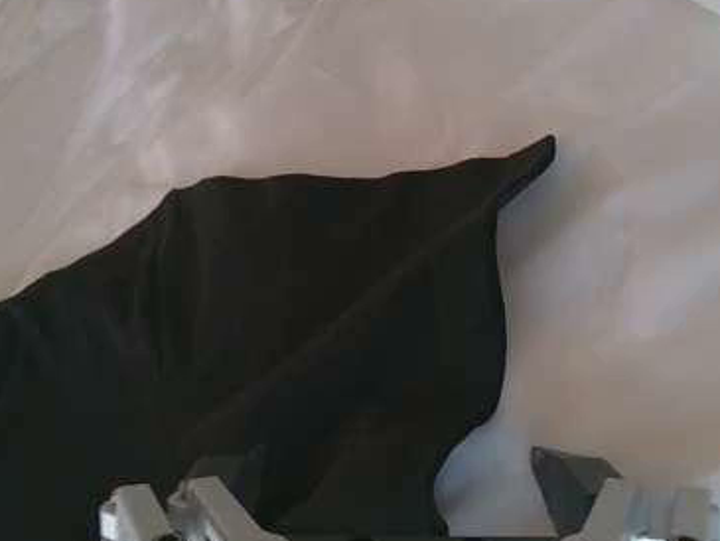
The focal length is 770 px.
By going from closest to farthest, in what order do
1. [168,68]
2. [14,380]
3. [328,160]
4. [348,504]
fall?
[348,504]
[328,160]
[14,380]
[168,68]

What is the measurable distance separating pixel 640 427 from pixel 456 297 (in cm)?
7.7

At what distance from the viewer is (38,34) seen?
0.71 meters

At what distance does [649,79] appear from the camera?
268 mm

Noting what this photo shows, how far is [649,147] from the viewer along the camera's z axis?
0.25 metres

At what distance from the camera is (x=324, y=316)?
0.936 feet

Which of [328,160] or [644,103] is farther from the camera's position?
[328,160]

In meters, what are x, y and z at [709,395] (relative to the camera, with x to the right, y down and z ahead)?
(0.087, 0.031, 0.191)

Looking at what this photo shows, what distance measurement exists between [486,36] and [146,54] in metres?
0.31

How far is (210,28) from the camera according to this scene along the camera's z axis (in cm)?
52.5

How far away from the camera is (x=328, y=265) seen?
299 mm

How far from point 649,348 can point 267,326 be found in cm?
14.5

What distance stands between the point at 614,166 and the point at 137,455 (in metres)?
0.21

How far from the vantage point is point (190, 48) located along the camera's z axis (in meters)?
0.53

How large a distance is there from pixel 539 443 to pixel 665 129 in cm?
11.2

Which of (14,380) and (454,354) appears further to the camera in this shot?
(14,380)

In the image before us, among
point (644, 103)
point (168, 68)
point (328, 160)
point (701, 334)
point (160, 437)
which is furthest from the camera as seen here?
point (168, 68)

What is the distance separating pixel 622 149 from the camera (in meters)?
0.26

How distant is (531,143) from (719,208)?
0.08m

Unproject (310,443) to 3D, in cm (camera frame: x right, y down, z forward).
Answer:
(-1.6, 5.7, 25.4)

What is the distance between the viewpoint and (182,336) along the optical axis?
12.82 inches

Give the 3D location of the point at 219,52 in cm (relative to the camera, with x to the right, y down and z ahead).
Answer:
(-8.9, -13.8, 49.3)

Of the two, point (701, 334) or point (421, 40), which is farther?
point (421, 40)
